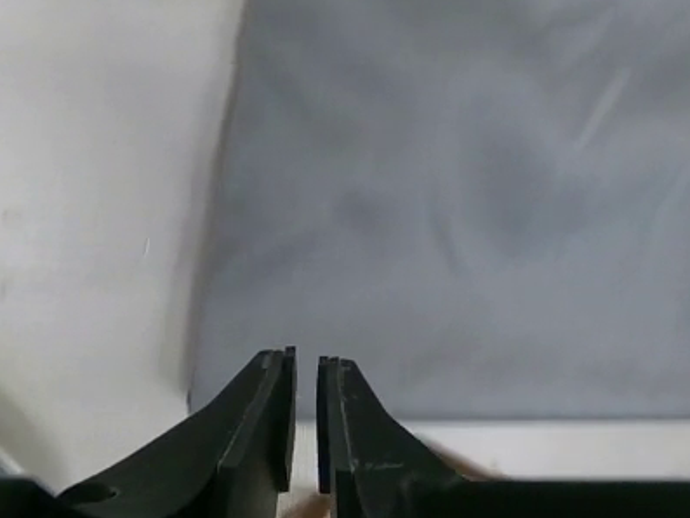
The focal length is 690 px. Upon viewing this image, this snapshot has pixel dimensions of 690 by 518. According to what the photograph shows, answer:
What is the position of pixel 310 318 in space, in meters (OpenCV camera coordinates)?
(-0.015, 0.026, 0.292)

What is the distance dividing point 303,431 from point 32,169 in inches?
6.82

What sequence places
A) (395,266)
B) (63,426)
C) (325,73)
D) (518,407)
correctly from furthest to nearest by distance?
(518,407), (395,266), (63,426), (325,73)

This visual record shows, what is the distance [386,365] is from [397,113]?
0.397 feet

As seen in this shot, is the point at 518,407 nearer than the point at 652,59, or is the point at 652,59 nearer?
the point at 652,59

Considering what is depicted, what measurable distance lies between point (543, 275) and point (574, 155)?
62 mm

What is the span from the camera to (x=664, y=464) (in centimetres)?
49.8

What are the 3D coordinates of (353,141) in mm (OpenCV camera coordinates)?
(3, -44, 262)

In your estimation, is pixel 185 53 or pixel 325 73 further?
pixel 325 73

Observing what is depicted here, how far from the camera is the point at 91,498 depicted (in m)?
0.07

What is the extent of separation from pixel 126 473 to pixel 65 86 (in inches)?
6.46

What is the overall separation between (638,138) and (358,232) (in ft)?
0.48

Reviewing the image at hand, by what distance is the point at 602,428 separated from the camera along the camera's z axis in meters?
0.44

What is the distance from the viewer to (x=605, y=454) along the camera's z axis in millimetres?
454

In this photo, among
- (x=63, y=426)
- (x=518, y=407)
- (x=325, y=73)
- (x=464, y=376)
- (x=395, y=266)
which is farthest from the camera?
(x=518, y=407)

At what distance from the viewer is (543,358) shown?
370 millimetres

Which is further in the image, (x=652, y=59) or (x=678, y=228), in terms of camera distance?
(x=678, y=228)

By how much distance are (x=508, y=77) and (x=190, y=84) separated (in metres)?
0.13

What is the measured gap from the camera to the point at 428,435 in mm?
364

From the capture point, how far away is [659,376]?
0.43 m

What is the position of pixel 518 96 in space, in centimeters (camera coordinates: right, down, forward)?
(7.1, -6.6, 28.4)

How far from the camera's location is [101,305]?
9.80 inches

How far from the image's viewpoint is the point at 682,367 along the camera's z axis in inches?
17.37
